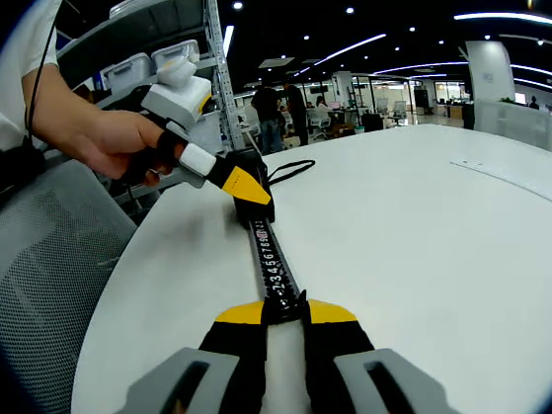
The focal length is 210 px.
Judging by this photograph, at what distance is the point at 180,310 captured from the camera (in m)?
0.14

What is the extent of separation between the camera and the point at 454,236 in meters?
0.14

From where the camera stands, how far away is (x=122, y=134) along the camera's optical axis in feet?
0.53

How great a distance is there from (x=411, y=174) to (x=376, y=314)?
262 mm

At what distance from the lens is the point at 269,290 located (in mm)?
122

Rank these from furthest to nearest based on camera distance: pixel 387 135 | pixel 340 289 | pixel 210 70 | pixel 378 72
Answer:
pixel 378 72 > pixel 210 70 > pixel 387 135 > pixel 340 289

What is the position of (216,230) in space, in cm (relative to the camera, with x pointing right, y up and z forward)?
(-7.5, -3.0, 25.5)

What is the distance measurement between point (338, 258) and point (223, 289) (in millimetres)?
97

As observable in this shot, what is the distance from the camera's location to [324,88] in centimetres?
518.6

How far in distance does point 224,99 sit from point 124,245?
884 millimetres

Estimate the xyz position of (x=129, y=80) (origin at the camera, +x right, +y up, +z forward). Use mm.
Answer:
(-867, 721, 818)

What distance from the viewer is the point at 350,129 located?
3.93 metres

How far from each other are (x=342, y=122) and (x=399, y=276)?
4.89m

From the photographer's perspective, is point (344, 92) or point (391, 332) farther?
point (344, 92)

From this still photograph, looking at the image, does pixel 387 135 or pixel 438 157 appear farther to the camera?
pixel 387 135

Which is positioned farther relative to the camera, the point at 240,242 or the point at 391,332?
the point at 240,242

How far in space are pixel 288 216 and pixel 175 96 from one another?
0.19 metres

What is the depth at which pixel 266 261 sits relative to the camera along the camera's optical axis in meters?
0.16

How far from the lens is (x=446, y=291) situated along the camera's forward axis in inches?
3.78

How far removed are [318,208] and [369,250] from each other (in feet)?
0.32

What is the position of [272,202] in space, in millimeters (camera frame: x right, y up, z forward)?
(-4, 5, 227)

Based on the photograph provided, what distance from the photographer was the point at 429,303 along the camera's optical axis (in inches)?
3.76

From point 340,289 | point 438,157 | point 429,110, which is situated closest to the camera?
point 340,289
